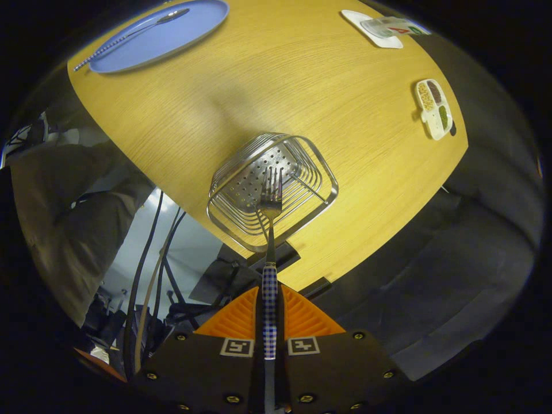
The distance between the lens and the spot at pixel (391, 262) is 46 centimetres.
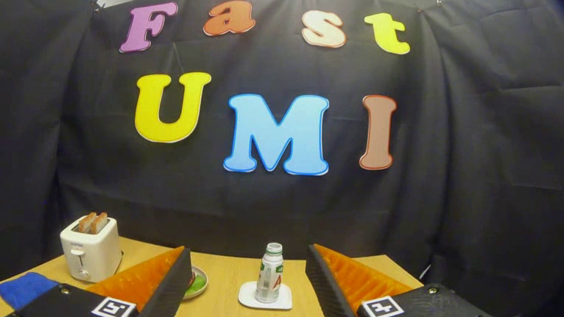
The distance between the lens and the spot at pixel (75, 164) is 75 centimetres.
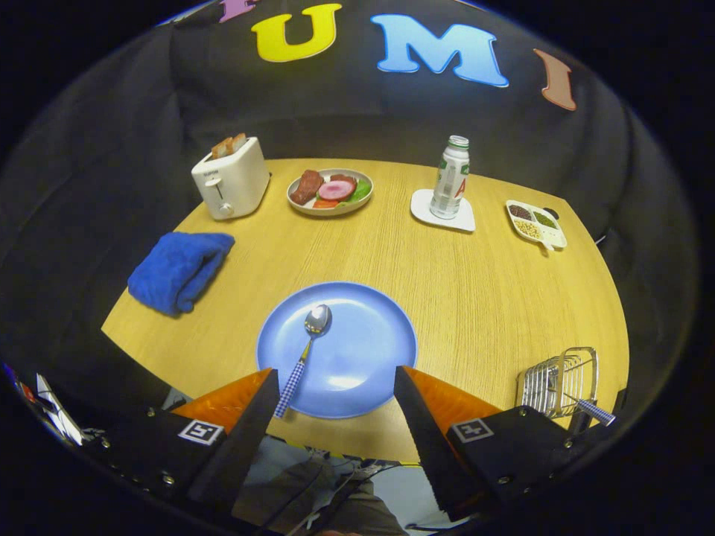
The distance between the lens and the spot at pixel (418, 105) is 49 centimetres.
